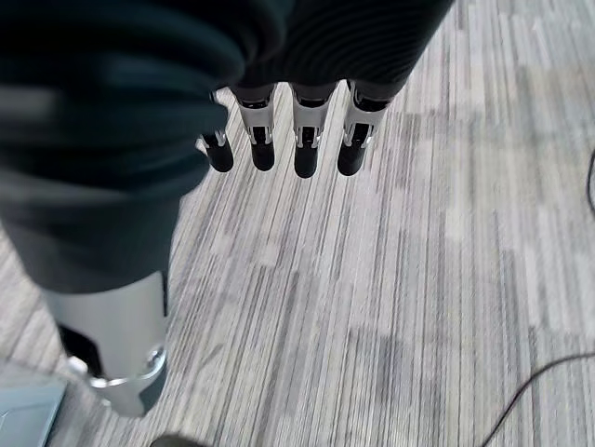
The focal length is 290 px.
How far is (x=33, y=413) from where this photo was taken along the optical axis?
42.7 centimetres

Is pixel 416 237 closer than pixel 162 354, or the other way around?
pixel 162 354

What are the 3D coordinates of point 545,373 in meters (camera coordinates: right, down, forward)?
(0.431, 0.224, 0.481)

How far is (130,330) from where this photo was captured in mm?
71

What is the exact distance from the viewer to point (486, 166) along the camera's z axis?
2.064 feet

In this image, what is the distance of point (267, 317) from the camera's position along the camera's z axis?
1.758ft

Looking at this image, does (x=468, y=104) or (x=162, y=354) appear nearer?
(x=162, y=354)

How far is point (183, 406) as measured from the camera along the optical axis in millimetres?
489

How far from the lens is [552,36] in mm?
742

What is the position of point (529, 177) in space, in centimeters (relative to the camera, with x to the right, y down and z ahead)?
(51.2, -12.5, 61.2)

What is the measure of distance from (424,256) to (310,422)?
0.357 m

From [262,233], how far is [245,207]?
71 mm

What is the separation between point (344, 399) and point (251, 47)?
1.740ft

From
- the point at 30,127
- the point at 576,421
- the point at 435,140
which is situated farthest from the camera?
the point at 435,140

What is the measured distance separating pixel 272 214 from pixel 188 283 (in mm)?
215

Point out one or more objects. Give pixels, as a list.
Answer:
- floor (419,306)

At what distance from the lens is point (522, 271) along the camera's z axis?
54.5 cm

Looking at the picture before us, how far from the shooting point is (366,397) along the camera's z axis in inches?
19.08
